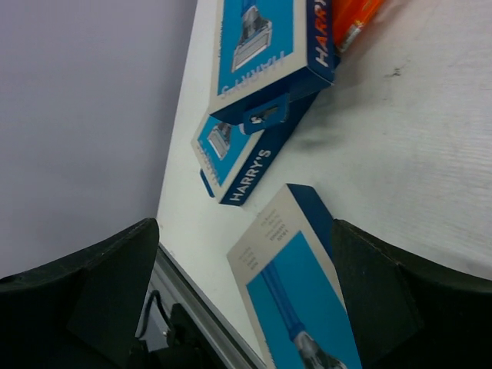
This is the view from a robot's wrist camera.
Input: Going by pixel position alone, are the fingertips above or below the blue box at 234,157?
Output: below
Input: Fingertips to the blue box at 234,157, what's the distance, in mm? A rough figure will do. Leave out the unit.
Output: 177
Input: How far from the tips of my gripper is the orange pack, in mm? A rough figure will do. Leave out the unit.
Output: 195
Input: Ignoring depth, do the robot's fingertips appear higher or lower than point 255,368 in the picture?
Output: higher
